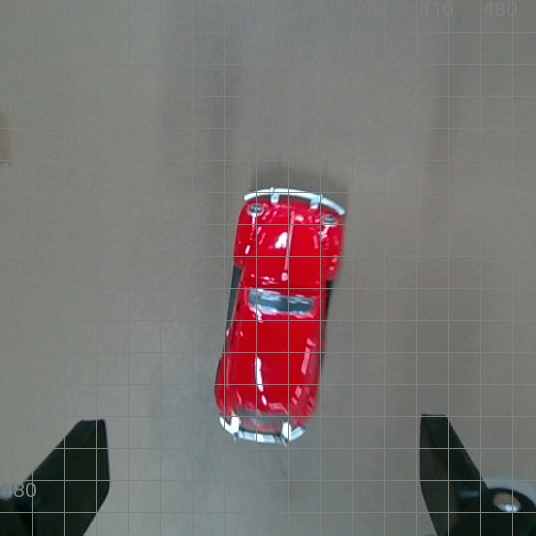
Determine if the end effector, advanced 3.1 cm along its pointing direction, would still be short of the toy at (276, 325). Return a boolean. True
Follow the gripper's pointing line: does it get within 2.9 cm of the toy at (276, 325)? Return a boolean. True
